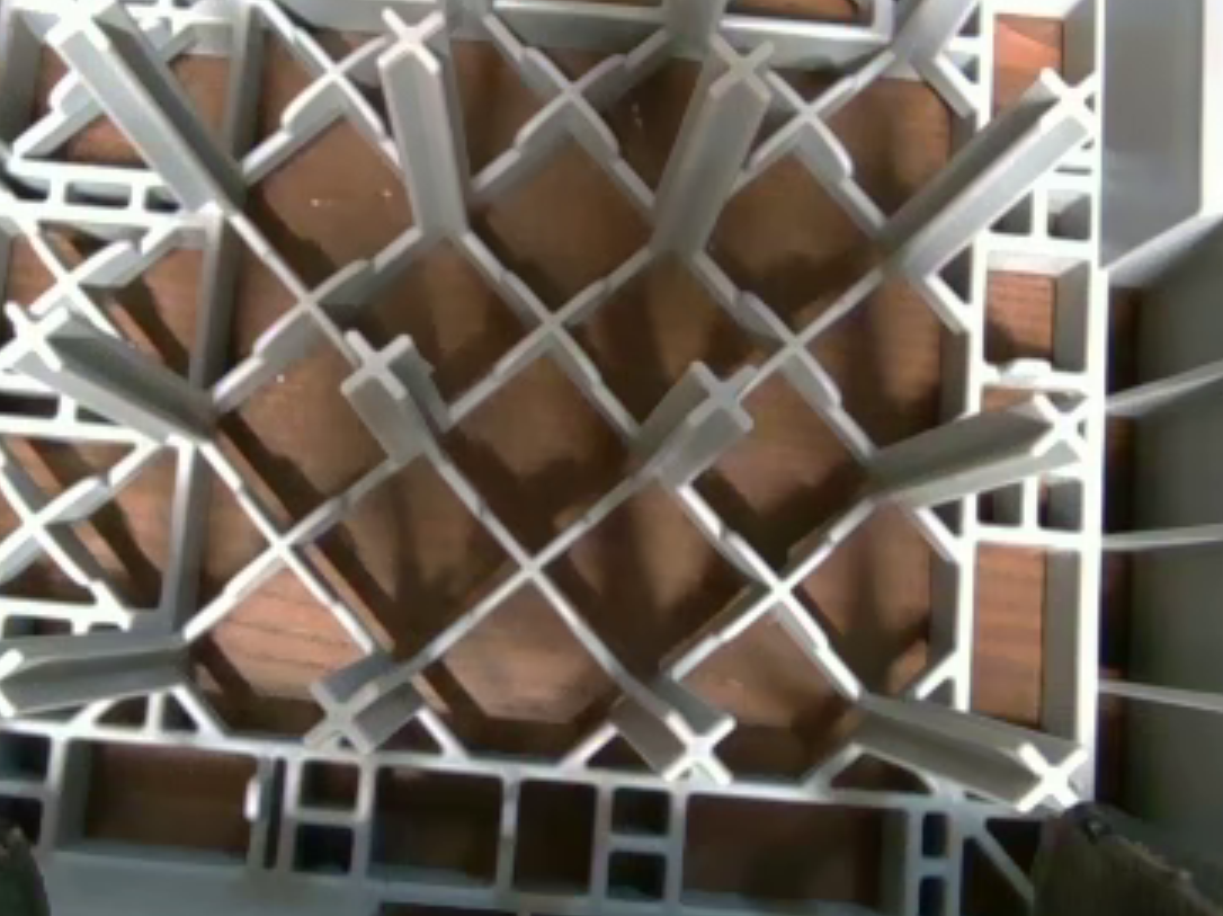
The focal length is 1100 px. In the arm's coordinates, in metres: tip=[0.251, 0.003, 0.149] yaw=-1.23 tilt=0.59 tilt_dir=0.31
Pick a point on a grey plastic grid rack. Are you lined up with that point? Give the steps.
Grey plastic grid rack: at (440, 870)
Where the gripper would land: (506, 724)
Offset right in the image ~ -0.014 m
Offset up in the image ~ -0.032 m
Image right, in the arm's axes = (cos(yaw), sin(yaw)) = (cos(-1.23), sin(-1.23)) = (0.334, -0.942)
Image up, in the arm's axes = (-sin(yaw), cos(yaw)) = (0.942, 0.334)
Move = offset right * image right + offset up * image up = -0.014 * (0.334, -0.942) + (-0.032) * (0.942, 0.334) = (-0.035, 0.002) m
Goal = tip + move = (0.251, 0.003) + (-0.035, 0.002) = (0.216, 0.005) m
Distance to move = sqrt((-0.035)**2 + 0.002**2) = 0.035 m
Lined up (within 0.02 m)? 0.035 >= 0.02, so no
